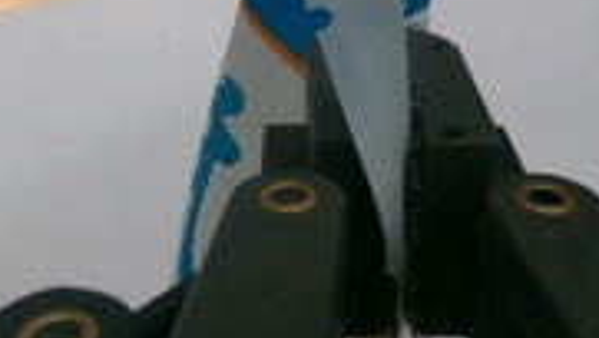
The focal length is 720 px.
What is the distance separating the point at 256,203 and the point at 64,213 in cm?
21.2

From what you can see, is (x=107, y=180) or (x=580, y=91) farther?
(x=580, y=91)

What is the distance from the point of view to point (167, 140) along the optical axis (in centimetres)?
30.8

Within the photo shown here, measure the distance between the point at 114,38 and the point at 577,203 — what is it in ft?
1.013

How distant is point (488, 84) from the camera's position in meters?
0.376

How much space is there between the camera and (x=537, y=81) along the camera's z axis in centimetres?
38.8

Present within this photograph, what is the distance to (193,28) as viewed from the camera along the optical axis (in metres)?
0.369

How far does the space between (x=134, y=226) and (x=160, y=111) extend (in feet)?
0.218

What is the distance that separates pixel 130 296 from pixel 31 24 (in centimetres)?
16.5

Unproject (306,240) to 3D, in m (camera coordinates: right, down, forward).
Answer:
(0.001, 0.007, 0.071)

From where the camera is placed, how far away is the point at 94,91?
322 millimetres

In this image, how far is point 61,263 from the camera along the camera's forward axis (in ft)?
0.842

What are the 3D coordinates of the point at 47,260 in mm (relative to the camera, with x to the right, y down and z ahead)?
(-87, 31, 257)

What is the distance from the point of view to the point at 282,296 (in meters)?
0.063

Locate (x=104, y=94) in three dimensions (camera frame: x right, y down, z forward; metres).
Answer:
(-0.086, -0.034, 0.321)

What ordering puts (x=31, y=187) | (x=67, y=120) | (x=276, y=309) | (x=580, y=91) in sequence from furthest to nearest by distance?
(x=580, y=91) → (x=67, y=120) → (x=31, y=187) → (x=276, y=309)

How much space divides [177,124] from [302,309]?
0.860 feet

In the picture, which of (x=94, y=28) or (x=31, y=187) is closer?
(x=31, y=187)

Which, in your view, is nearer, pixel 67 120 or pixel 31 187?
pixel 31 187

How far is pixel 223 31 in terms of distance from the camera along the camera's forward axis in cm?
37.1

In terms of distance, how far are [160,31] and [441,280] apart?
0.988 feet

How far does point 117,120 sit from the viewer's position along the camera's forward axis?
0.311 meters

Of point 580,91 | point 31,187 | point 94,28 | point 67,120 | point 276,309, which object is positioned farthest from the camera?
point 580,91
